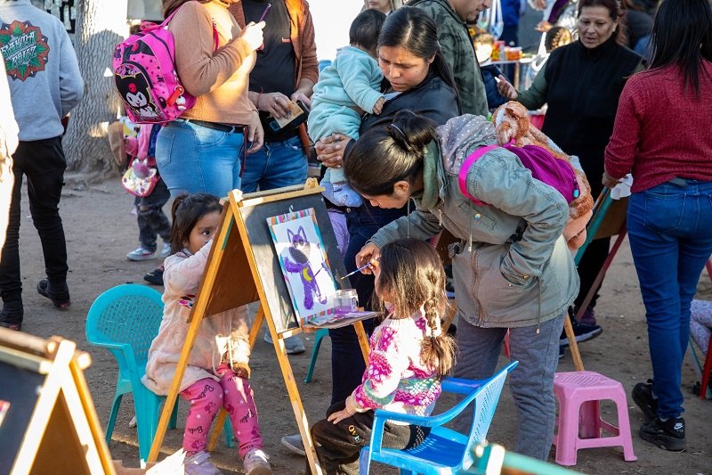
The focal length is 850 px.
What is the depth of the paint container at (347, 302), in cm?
359.2
